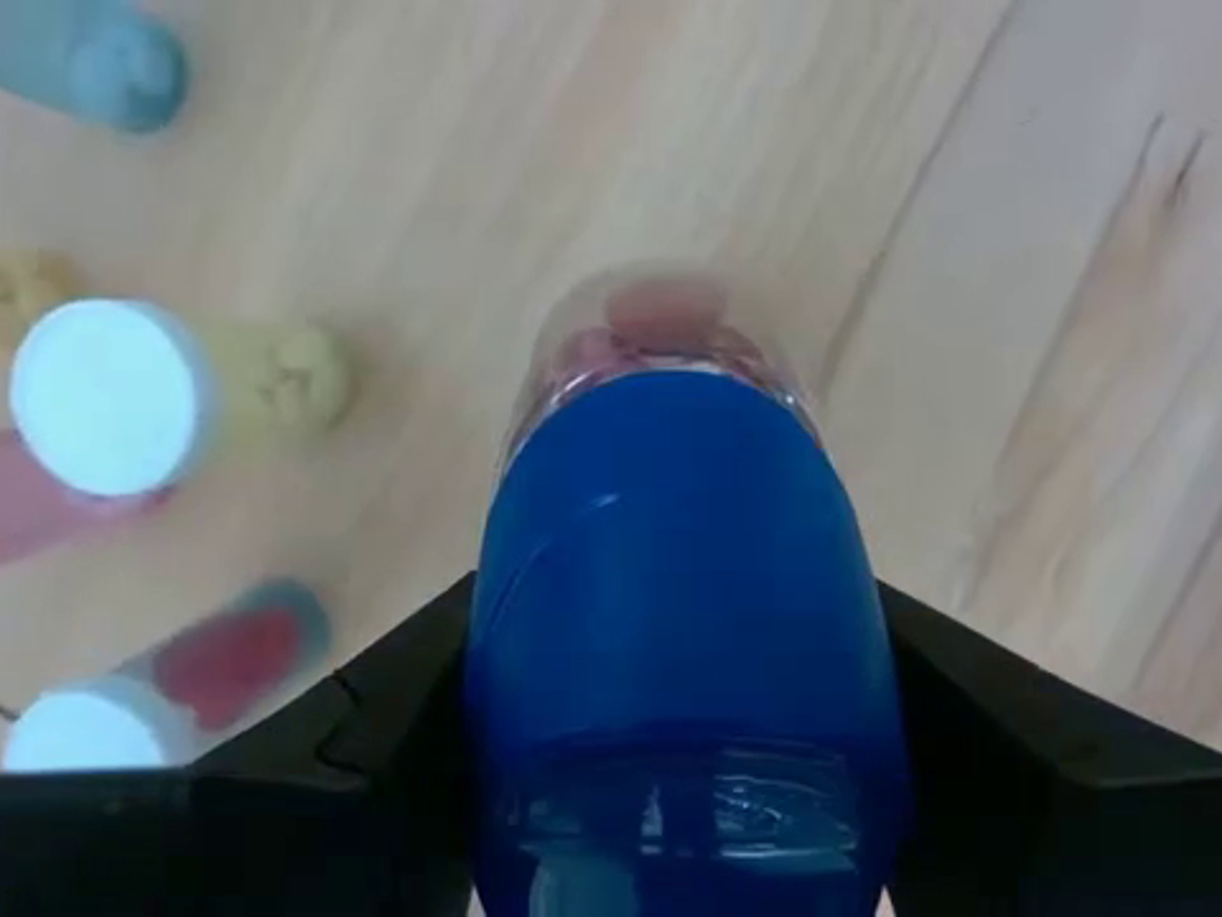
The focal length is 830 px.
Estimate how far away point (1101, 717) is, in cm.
6.6
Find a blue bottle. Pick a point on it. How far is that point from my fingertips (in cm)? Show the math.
Where the fingertips would meet: pixel (654, 611), depth ~ 11.0 cm
Blue bottle: pixel (681, 689), depth ~ 6.7 cm
Forward = object depth - fingertip depth = 6.7 - 11.0 = -4.3 cm
Right of the fingertips ~ -0.2 cm
Down from the fingertips ~ -0.1 cm
Distance = sqrt(forward**2 + right**2 + down**2) = sqrt((-4.3)**2 + (-0.2)**2 + (-0.1)**2) = 4.3 cm
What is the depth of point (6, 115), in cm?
16.9
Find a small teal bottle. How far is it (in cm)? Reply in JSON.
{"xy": [80, 54], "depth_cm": 14.2}
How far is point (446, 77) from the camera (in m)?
0.158
